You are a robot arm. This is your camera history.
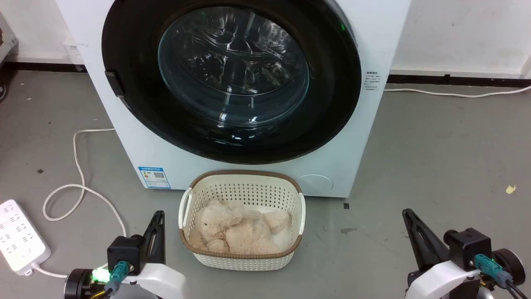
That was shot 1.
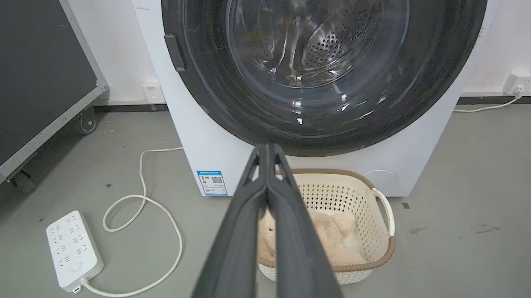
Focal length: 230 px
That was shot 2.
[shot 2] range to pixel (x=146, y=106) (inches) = 47.6
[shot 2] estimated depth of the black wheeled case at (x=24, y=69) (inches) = 29.6
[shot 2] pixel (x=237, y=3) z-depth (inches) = 14.7
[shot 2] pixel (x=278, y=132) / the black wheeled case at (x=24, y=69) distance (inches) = 36.8
